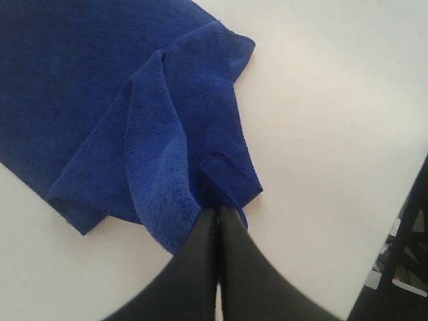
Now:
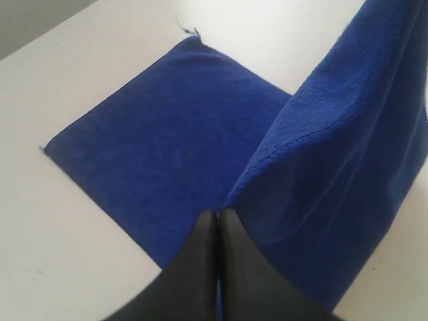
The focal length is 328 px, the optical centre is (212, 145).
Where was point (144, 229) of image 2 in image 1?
[10, 145]
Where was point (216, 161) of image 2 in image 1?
[104, 71]
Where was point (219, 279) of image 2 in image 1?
on the gripper
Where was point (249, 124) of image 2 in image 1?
[146, 32]
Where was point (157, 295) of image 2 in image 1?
on the gripper
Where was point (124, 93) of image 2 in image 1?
out of view
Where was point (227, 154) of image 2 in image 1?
[118, 65]
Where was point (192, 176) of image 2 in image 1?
[74, 87]
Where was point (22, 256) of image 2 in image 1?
out of view
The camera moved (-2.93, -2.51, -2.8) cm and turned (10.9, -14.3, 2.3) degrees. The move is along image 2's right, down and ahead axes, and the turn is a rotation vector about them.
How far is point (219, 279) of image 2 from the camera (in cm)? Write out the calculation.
In image 1: it moves with the camera, so can't triangulate
Depth: about 9.8 cm
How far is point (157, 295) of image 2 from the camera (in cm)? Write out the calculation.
In image 1: it moves with the camera, so can't triangulate
Depth: about 6.7 cm
